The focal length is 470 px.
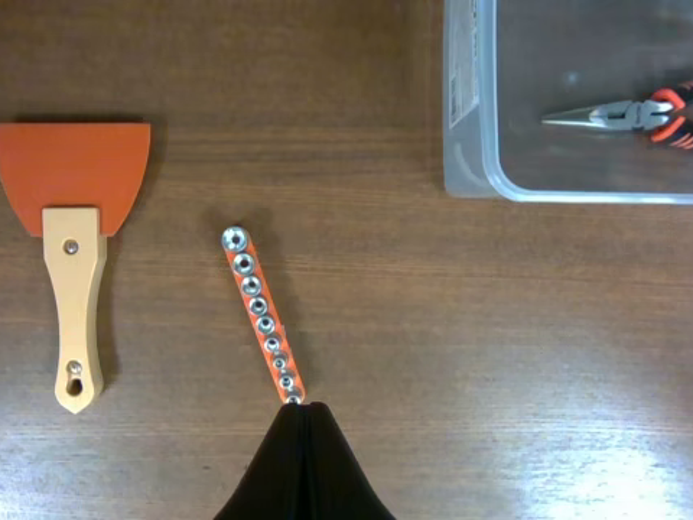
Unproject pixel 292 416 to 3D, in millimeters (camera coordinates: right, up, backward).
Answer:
(-10, -28, -84)

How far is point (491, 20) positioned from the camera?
0.22 m

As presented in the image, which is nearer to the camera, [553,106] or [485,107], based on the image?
[485,107]

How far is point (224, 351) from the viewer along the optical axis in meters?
0.30

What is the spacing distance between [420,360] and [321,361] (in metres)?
0.07

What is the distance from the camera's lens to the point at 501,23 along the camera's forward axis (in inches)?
12.61

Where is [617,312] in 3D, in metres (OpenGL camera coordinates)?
(0.184, -0.036, -0.334)

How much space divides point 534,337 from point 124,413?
280 millimetres

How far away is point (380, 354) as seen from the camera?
317 millimetres

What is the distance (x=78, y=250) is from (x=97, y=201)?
3.3cm

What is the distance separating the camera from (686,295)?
339mm

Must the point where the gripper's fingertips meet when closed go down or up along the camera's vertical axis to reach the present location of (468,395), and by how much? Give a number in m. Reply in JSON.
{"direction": "down", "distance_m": 0.057}

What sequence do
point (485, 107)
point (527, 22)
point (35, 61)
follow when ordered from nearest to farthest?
point (485, 107) < point (35, 61) < point (527, 22)

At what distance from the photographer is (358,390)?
0.32 m

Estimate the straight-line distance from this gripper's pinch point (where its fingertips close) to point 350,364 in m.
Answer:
0.22

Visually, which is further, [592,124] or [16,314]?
[592,124]

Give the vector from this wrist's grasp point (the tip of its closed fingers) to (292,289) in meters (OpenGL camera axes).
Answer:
(-0.028, 0.014, -0.214)

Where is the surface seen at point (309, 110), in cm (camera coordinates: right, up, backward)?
(-2.5, 9.8, -30.8)

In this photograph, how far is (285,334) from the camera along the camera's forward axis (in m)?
0.30

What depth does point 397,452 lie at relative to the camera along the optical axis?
320mm

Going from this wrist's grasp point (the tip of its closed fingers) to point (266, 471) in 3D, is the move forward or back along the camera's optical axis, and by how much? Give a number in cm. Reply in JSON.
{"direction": "back", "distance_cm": 2.9}

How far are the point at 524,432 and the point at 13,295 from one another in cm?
35.5

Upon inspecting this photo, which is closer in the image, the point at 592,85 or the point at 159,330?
the point at 159,330

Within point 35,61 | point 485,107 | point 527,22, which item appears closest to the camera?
point 485,107

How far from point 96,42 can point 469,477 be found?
1.255 ft

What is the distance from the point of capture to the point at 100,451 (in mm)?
298

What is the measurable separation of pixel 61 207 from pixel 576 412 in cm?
36.7
